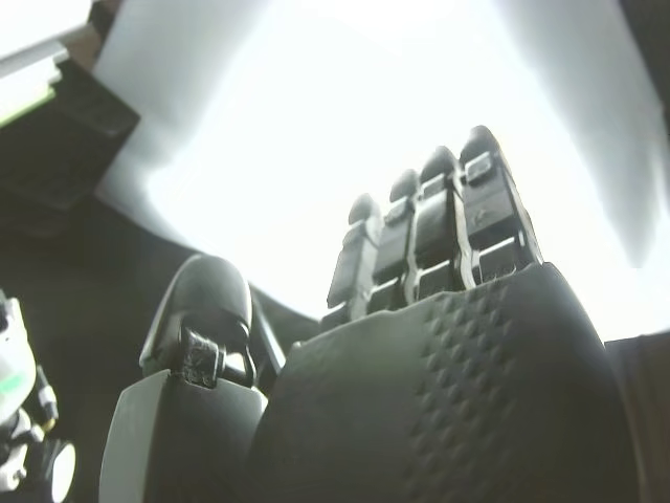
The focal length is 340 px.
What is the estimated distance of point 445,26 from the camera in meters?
0.34

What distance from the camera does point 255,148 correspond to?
20.02 inches

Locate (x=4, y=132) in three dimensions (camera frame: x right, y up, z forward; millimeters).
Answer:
(-468, 179, 440)

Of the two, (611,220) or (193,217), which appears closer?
(611,220)

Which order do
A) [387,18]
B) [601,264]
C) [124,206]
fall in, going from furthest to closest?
[124,206], [601,264], [387,18]

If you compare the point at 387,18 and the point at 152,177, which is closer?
the point at 387,18

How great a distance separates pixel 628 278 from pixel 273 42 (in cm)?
56.8

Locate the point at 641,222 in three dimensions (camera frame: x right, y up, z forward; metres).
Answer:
(0.353, 0.056, 0.426)

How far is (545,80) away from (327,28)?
236 mm

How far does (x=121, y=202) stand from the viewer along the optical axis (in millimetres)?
671

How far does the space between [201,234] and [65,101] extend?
0.29 metres

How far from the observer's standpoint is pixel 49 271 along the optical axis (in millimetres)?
612

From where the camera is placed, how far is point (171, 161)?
1.846ft

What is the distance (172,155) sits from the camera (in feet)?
1.81

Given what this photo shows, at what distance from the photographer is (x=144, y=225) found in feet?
2.31

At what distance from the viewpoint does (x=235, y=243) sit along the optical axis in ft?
2.23

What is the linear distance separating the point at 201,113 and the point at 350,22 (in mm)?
249

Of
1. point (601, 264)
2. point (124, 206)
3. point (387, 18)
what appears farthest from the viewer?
point (124, 206)

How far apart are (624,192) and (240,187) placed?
53.7 centimetres

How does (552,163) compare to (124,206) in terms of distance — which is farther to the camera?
(124,206)

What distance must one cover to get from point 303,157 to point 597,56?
358 millimetres

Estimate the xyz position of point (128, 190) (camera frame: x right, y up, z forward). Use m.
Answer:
(-0.427, 0.144, 0.637)

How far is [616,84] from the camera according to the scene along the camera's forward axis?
330mm
